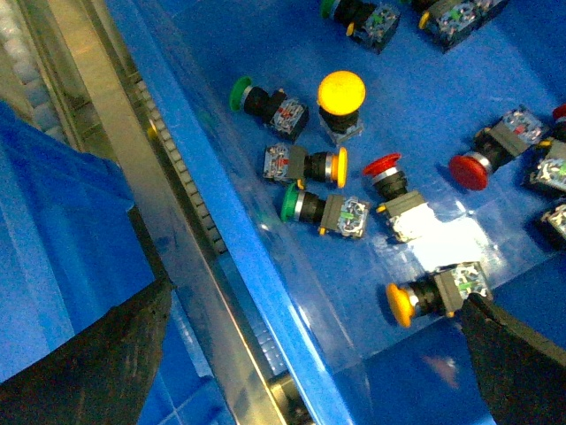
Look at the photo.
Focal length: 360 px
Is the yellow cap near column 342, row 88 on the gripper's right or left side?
right
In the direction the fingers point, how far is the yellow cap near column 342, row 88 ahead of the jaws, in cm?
22.0 centimeters
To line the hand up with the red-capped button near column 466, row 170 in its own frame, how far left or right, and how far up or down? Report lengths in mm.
right 149 millimeters / down 48 millimeters
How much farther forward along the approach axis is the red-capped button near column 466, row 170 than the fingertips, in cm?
20.6 centimeters
